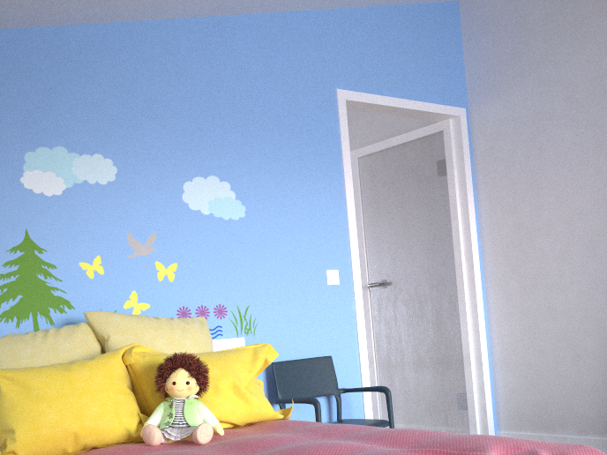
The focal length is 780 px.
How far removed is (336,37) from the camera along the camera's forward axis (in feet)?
14.7

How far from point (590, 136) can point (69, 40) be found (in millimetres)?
2713

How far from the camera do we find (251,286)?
12.8 feet

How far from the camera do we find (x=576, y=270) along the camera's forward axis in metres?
4.34

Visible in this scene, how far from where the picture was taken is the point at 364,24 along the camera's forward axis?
15.1ft

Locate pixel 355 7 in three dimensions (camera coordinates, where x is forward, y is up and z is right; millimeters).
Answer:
(4595, 1243, 302)

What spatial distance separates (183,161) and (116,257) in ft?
1.92

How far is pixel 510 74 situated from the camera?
15.6 ft

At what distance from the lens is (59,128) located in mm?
3470

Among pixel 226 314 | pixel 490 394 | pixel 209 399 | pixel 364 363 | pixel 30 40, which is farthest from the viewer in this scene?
pixel 490 394

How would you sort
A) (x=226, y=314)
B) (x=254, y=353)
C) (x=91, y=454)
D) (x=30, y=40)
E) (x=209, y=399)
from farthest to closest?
(x=226, y=314), (x=30, y=40), (x=254, y=353), (x=209, y=399), (x=91, y=454)

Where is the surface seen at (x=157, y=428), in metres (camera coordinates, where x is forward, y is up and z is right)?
(2.60, -0.67, -0.49)

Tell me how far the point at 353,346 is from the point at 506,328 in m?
1.11

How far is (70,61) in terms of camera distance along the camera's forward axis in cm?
355

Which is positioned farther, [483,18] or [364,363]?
[483,18]

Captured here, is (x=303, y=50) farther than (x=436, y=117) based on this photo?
No

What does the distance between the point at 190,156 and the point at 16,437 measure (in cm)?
171

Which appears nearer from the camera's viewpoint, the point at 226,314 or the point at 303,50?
the point at 226,314

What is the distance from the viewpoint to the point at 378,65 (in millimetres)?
4630

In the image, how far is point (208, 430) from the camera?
259 cm

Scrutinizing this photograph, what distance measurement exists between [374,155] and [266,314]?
1.99 metres

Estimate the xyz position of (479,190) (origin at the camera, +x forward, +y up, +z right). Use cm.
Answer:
(494, 24, 111)

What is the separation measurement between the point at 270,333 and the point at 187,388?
1229mm
